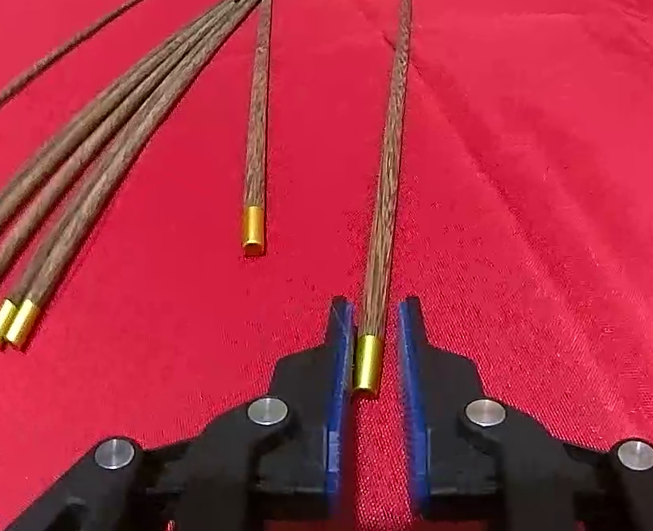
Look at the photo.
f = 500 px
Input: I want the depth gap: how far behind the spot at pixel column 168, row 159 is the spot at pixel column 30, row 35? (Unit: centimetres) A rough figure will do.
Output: About 10 cm.
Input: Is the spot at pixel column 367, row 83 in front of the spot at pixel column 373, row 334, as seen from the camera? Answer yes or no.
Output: No.
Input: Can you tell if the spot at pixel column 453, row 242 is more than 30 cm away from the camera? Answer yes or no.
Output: No.
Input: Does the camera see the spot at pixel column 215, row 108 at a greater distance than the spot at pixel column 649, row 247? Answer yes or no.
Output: Yes.
